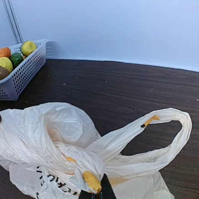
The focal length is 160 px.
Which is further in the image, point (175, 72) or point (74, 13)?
point (74, 13)

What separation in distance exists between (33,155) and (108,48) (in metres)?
0.550

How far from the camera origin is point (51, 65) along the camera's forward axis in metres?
0.641

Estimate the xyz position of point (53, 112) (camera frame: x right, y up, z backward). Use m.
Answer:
(-0.034, -0.010, -0.113)

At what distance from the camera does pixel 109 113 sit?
0.382 m

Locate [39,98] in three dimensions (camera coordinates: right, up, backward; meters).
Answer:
(-0.191, 0.002, -0.469)

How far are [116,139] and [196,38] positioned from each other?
49.9 centimetres

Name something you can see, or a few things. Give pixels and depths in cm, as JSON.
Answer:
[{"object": "white slotted basket", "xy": [21, 73], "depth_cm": 47.2}, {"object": "bunched knot", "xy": [85, 164], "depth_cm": 8.5}]

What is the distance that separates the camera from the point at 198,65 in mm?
479

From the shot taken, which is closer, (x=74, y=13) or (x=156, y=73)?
(x=156, y=73)

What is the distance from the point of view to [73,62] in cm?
63.1

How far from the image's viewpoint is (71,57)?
2.233 ft

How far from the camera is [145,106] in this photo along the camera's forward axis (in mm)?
383

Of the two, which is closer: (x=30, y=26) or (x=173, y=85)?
(x=173, y=85)

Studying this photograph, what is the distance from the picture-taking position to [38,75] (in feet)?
1.929

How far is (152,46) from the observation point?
0.514m

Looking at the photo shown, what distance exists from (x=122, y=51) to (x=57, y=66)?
272 mm

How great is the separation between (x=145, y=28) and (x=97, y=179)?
1.718 feet
